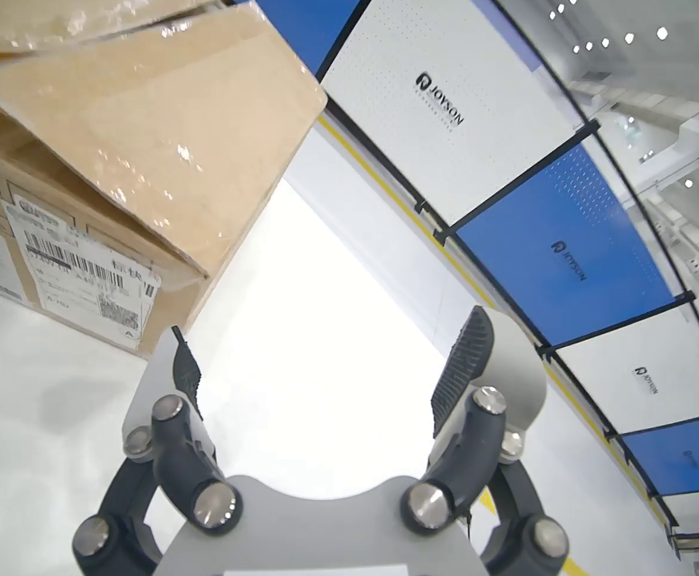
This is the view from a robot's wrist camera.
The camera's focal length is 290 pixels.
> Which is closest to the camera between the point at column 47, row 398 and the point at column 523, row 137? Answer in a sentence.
Of the point at column 47, row 398 and the point at column 523, row 137, the lower depth value goes to the point at column 47, row 398.
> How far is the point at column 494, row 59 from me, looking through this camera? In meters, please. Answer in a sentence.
Seen from the camera, the point at column 494, row 59 lies at a depth of 1.73 meters.
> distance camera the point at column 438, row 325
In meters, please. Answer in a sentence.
The estimated depth of the point at column 438, row 325 from the camera is 1.75 meters.
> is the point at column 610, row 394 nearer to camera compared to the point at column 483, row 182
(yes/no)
No.
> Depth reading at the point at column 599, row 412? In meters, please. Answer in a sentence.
In this image, the depth of the point at column 599, row 412 is roughly 2.93 meters.
